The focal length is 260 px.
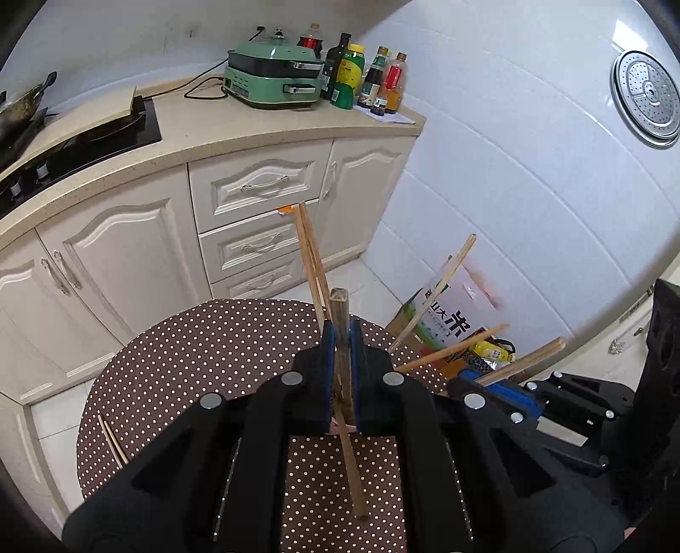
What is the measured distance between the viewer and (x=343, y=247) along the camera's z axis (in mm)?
1202

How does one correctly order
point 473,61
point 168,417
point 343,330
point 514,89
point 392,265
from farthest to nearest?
point 392,265 → point 473,61 → point 514,89 → point 168,417 → point 343,330

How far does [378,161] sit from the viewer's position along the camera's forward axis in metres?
0.879

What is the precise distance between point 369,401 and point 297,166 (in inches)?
27.05

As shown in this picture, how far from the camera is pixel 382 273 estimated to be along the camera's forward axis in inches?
53.16

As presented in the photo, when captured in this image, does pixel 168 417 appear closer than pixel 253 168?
Yes

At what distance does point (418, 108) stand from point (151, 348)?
1059mm

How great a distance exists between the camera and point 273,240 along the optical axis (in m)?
0.840

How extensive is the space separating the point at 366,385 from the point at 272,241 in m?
0.799

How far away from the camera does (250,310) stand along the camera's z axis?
1.122 ft

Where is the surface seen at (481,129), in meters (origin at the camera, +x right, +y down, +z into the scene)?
(0.468, -0.442, 0.705)

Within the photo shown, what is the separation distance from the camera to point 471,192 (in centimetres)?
82.7

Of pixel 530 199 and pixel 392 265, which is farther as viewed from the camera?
pixel 392 265

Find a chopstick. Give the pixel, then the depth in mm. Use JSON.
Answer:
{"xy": [340, 323], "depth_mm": 116}

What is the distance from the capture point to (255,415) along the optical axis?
0.061 meters

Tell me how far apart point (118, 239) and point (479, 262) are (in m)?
1.129

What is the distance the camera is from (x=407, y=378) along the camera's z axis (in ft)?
0.255

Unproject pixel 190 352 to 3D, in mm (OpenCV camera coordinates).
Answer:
(-190, 113, 278)
